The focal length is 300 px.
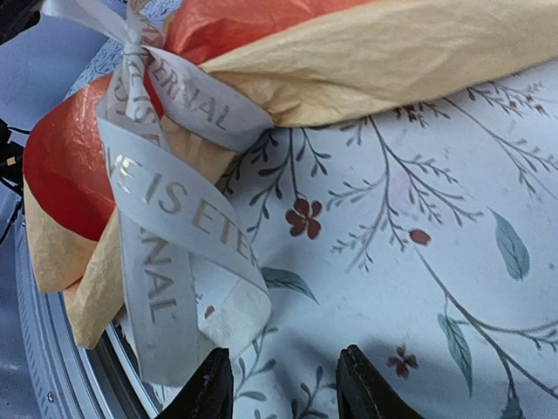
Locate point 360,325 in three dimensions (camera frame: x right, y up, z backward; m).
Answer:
(0.029, -0.042, -0.098)

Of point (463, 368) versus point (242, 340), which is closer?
point (463, 368)

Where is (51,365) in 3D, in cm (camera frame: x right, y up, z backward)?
(-20.1, -13.8, -18.0)

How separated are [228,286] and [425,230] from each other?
0.09 meters

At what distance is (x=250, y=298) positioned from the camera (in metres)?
0.12

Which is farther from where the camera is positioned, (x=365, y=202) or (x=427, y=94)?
(x=365, y=202)

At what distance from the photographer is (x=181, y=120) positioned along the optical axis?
10.4 cm

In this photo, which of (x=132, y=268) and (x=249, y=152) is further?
(x=249, y=152)

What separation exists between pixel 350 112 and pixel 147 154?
77 mm

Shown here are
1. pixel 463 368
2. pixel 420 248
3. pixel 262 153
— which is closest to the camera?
pixel 463 368

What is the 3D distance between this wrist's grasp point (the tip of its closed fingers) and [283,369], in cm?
1.5

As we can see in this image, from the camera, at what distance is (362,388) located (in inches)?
2.68

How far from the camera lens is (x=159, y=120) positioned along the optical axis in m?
0.10

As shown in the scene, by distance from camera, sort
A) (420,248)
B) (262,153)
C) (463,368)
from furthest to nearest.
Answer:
(262,153)
(420,248)
(463,368)

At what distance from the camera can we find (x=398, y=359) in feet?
0.29

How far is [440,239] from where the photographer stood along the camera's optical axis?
3.74 inches

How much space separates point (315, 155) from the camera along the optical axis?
13.3 centimetres

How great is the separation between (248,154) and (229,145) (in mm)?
32

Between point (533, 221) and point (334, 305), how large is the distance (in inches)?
3.21

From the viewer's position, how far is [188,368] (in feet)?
0.32

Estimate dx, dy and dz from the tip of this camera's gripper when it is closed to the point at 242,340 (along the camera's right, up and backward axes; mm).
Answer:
(-17, -4, -23)

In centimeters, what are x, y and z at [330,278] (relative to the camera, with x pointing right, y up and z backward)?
(1.9, -2.7, -10.9)

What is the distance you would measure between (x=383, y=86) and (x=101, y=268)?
5.29 inches

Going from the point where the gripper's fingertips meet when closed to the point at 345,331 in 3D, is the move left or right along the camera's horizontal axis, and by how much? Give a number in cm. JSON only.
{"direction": "right", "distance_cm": 2.2}

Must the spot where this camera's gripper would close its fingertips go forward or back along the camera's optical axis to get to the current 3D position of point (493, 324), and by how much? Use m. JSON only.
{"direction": "back", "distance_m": 0.017}

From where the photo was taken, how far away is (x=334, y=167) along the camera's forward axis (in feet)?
0.41

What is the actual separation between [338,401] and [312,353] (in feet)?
0.07
